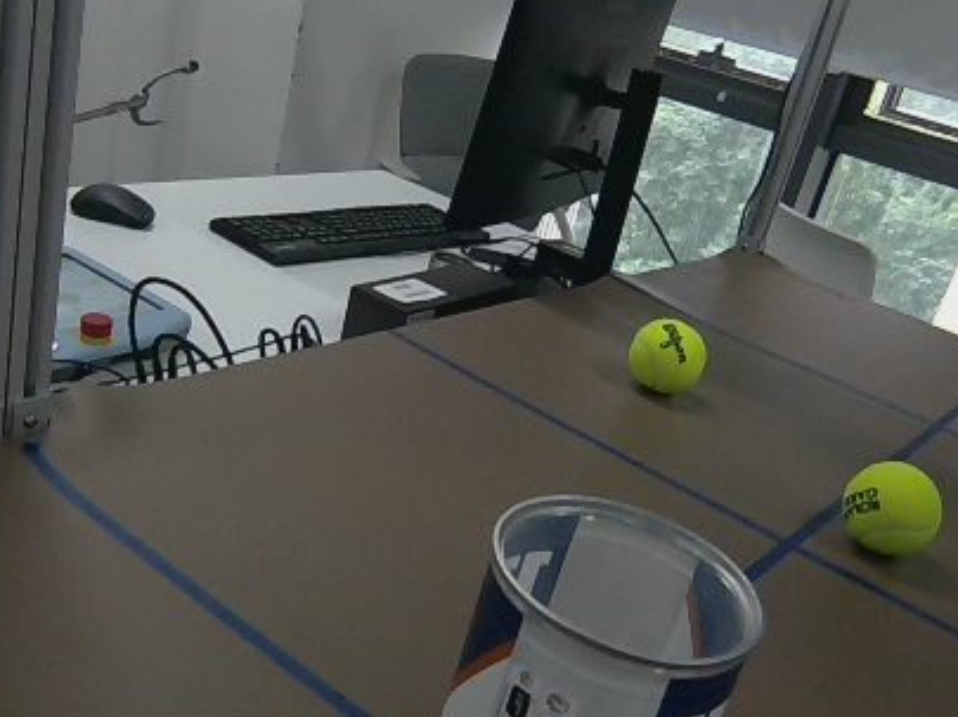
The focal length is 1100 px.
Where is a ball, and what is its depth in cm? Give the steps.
Location: (890, 502)
Opposite edges: (843, 508), (942, 508)
Size in pixels = 942 - 843 = 99 px
Real size ≈ 6.9 cm
Depth = focal length · real size / size in pixels = 1100 · 6.9 / 99 = 76.7 cm
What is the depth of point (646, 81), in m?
1.371
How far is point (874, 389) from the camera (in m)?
1.158
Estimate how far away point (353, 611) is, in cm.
61.1
